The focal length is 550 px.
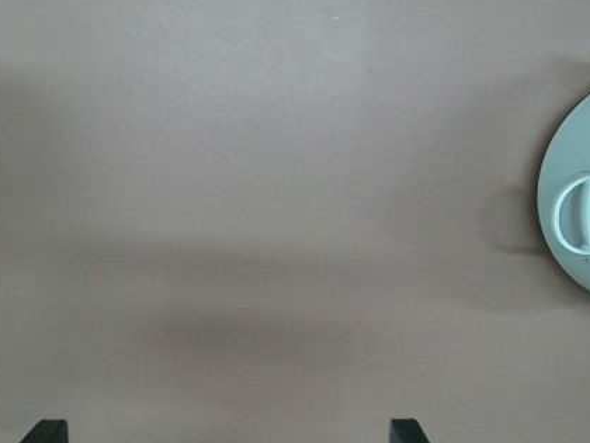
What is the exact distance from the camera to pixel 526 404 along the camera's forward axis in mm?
637

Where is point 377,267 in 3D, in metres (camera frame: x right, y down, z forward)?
(0.089, 0.051, 0.602)

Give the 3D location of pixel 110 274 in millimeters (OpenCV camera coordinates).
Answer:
(-203, 59, 588)

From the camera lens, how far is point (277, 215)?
0.587 meters

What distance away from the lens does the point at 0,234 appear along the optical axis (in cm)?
57.5

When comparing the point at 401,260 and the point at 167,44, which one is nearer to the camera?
the point at 167,44

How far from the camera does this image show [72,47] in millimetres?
548

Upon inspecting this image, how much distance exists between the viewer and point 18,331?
1.945 ft

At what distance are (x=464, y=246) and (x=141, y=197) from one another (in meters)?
0.354

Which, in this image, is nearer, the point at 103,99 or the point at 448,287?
the point at 103,99

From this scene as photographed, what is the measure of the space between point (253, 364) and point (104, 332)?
6.75 inches

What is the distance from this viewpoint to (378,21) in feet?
1.838

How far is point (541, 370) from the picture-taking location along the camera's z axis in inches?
24.86

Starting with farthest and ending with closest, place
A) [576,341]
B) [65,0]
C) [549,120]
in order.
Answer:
[576,341]
[549,120]
[65,0]

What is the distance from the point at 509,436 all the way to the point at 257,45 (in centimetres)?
52.4

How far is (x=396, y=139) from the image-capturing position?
0.581 meters

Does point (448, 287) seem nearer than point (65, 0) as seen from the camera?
No

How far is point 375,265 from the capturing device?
0.601 meters

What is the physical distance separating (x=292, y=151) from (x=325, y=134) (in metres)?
0.038

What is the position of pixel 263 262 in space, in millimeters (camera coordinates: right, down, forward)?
(-35, 44, 594)

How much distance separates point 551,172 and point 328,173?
21.9 cm

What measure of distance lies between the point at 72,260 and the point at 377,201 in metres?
0.338

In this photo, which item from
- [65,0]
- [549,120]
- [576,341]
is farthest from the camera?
[576,341]
